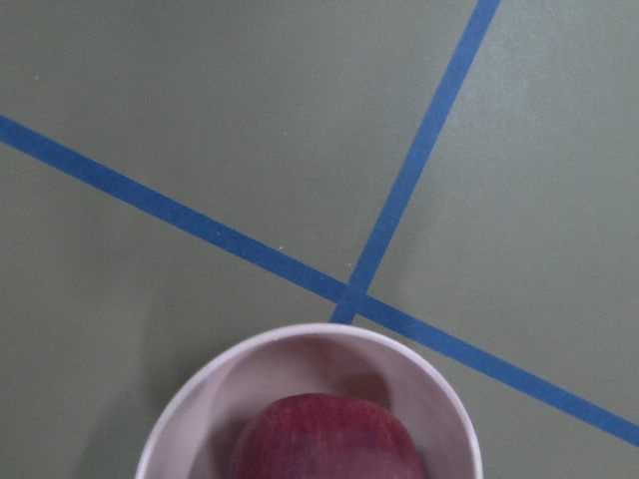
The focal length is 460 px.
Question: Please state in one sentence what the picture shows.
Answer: The picture shows a pale pink bowl containing a rounded, dark red object, resting on a greyish-brown surface marked with crossing blue lines.

Question: Camera-wise, the point at x=280, y=152 or the apple @ x=325, y=440, which is closer?
Answer: The apple @ x=325, y=440.

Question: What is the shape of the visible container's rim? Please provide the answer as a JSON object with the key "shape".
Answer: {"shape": "round"}

Question: Please tell me the depth of the point at x=506, y=204 as seen from the camera. (in cm)
Answer: 22.6 centimetres.

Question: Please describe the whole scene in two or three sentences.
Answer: A pale pink bowl holding a rounded, dark red object that resembles a fruit sits on a flat, greyish-brown surface. Two straight blue lines cross on the surface near the bowl. The bowl is partly cut off by the bottom edge of the picture.

